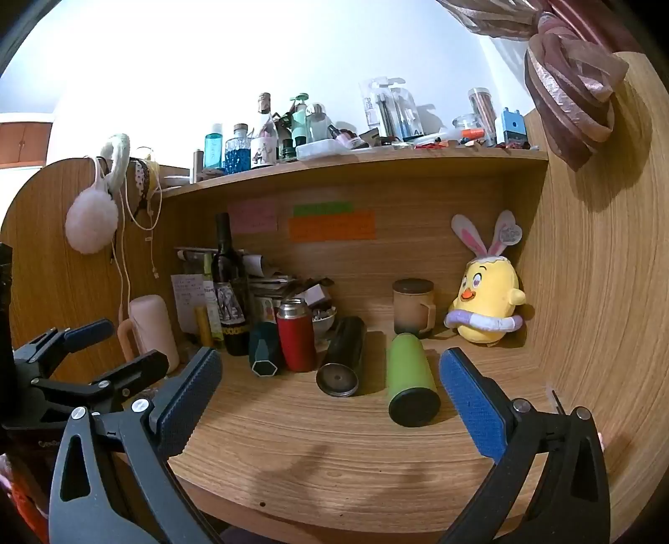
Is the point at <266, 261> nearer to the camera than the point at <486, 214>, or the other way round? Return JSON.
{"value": "point at <486, 214>"}
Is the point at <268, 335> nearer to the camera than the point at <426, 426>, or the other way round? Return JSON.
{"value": "point at <426, 426>"}
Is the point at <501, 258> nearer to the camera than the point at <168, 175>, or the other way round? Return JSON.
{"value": "point at <501, 258>"}
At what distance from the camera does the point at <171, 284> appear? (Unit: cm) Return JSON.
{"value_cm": 53.3}
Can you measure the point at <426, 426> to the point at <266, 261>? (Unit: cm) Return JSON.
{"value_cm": 53.2}
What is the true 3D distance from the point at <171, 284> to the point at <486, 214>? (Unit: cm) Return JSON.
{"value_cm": 75.5}
